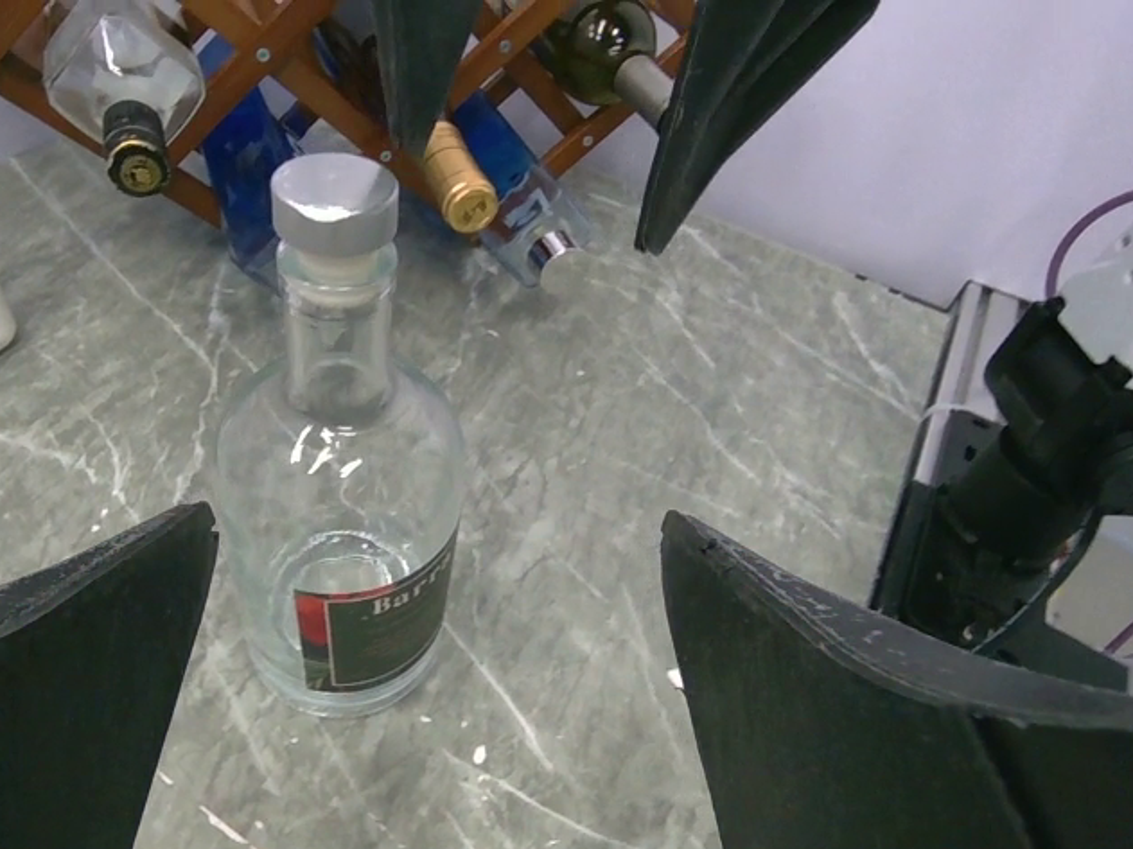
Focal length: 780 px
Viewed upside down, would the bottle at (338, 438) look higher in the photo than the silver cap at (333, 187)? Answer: Yes.
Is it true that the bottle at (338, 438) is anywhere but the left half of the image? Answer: No.
